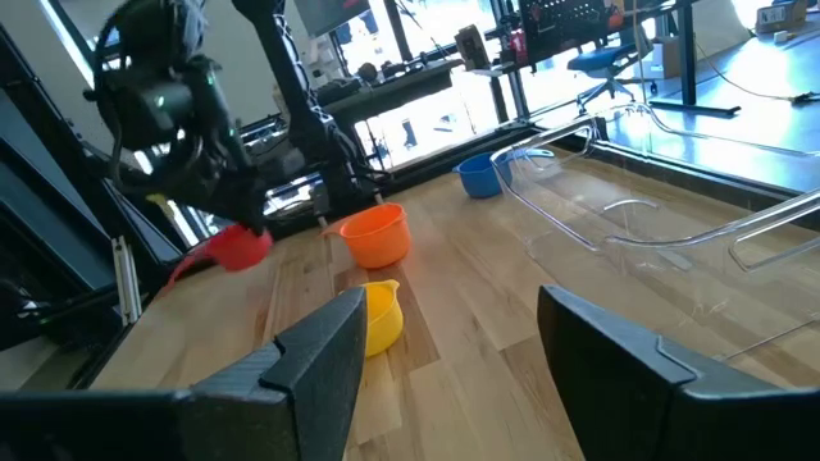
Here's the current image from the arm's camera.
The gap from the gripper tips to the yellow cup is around 26.8 centimeters.
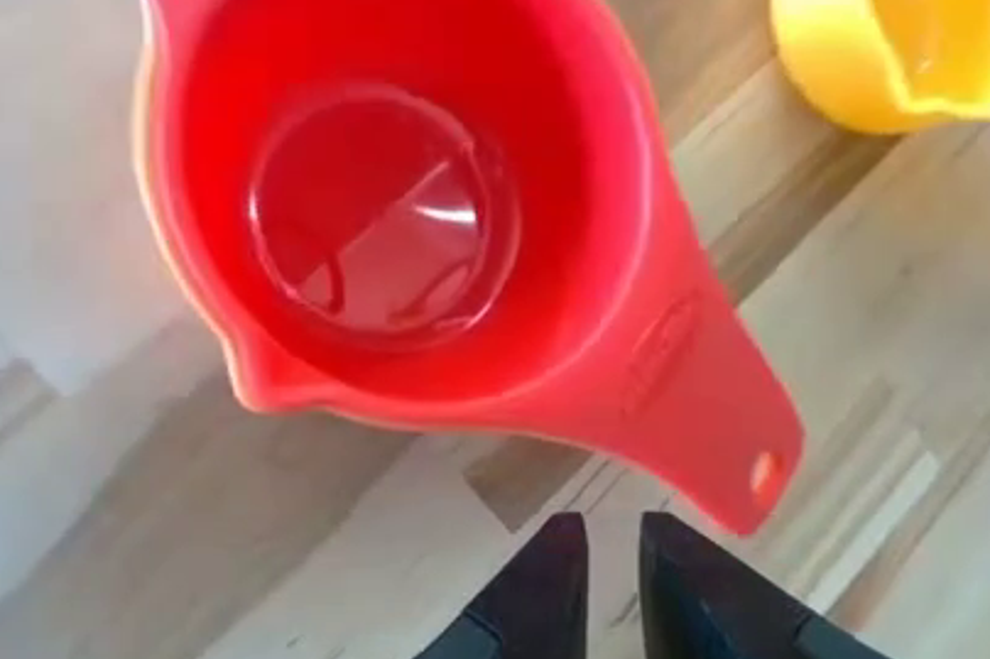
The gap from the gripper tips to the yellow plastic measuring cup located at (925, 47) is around 19.8 centimeters.
